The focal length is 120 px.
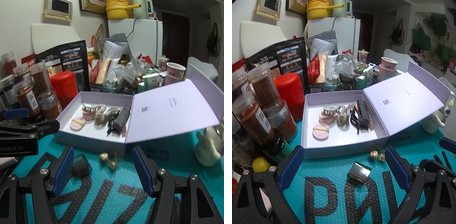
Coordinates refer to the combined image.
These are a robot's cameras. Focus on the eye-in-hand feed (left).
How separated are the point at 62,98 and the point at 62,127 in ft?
0.374

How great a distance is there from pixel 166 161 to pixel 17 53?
67.8 centimetres

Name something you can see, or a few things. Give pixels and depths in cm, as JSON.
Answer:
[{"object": "teal mat", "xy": [172, 169], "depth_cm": 25.2}]

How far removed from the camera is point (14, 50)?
31.7cm

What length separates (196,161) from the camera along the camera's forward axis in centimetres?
25.8

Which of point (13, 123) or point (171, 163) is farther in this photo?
point (13, 123)

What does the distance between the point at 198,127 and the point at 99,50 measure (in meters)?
0.723

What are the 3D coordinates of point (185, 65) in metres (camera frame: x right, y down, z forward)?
(2.411, -1.509, 3.070)

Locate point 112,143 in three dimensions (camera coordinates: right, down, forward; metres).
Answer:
(0.001, 0.076, 0.275)

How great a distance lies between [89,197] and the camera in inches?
8.20

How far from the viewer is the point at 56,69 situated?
0.457 meters

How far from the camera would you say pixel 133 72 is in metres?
0.519

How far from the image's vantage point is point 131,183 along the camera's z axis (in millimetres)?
234

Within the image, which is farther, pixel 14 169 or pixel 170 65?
pixel 170 65

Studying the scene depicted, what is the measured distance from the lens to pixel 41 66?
31.4cm

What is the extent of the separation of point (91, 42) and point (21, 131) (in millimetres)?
980

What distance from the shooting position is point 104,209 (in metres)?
0.184

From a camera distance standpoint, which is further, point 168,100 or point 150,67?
point 150,67
